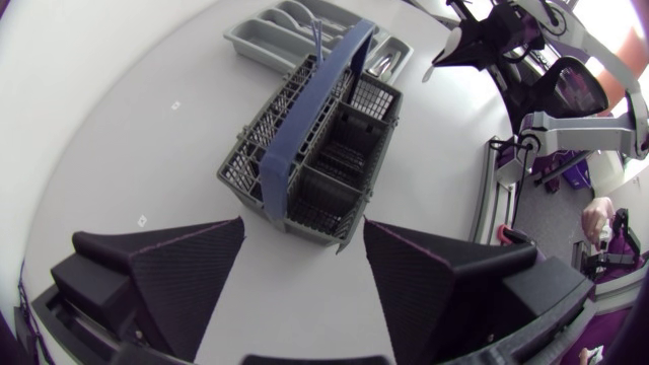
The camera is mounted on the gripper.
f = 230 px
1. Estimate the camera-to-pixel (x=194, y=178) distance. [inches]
13.3 inches
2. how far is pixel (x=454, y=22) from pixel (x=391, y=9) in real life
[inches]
13.9 inches
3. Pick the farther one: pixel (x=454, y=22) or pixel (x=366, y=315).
pixel (x=454, y=22)
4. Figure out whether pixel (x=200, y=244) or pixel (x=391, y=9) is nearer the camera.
pixel (x=200, y=244)
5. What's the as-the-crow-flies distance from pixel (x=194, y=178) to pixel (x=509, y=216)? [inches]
22.7 inches
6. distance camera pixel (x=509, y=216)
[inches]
12.5 inches
